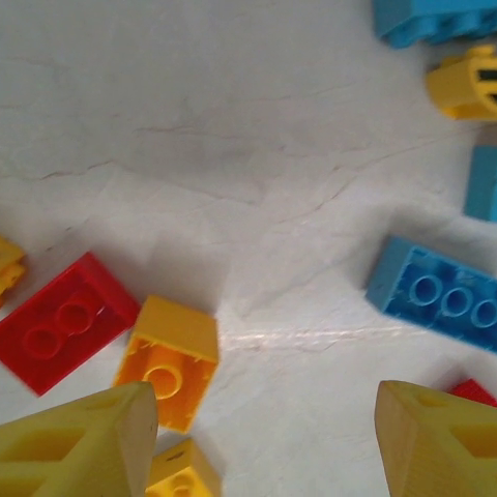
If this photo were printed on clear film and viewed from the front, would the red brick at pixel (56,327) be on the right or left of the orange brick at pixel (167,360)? Left
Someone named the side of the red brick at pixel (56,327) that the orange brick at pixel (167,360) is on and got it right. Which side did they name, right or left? Right
